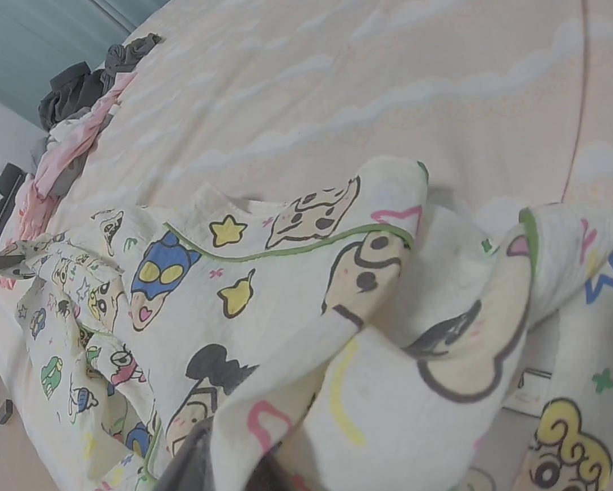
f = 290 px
**Question:** How far does the camera sit from the spot at pixel [177, 19]?
[1] 63.0 centimeters
[2] 39.3 centimeters
**Answer:** [1]

**Question:** Could you estimate how far the spot at pixel [126, 69] is from the camera?
[1] 58.9 centimeters
[2] 106.6 centimeters
**Answer:** [1]

**Question:** Tell me how far into the scene the spot at pixel [350, 109] sits, measured from the camera.
[1] 17.6 centimeters
[2] 8.4 centimeters
**Answer:** [1]

**Question:** What's the range from the camera to the spot at pixel [7, 412]?
[1] 195.9 centimeters
[2] 98.7 centimeters
[3] 25.0 centimeters
[4] 49.7 centimeters
**Answer:** [2]

**Question:** Estimate the true distance between the spot at pixel [6, 375] and the spot at pixel [114, 9].
[1] 362.8 centimeters
[2] 1468.2 centimeters
[3] 729.9 centimeters
[4] 180.4 centimeters
**Answer:** [4]

**Question:** how far between the spot at pixel [177, 19] and the spot at pixel [126, 69]
[1] 32.7 centimeters
[2] 20.3 centimeters
**Answer:** [2]

**Question:** depth from camera for the spot at pixel [6, 375]
[1] 28.9 centimeters
[2] 15.5 centimeters
**Answer:** [1]

